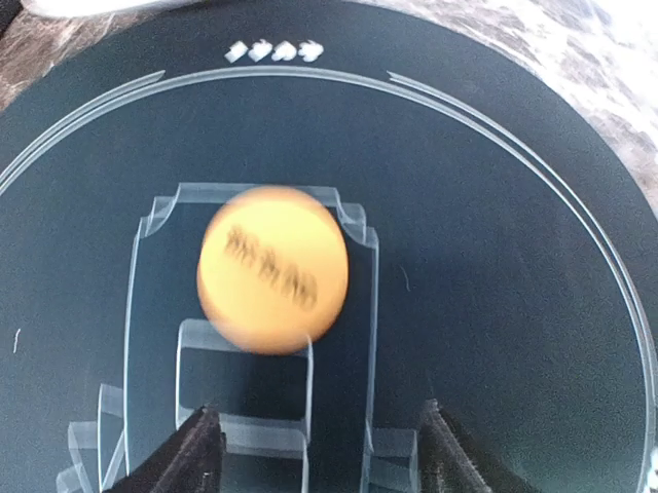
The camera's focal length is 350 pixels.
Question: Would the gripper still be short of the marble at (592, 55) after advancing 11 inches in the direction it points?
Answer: No.

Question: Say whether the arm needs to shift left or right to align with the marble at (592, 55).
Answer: Right.

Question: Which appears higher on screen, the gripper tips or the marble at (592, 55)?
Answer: The marble at (592, 55).

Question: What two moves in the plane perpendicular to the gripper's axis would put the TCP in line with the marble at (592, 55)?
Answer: 6.5 inches to the right; 5.1 inches up.

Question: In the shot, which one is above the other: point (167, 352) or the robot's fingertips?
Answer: Point (167, 352).

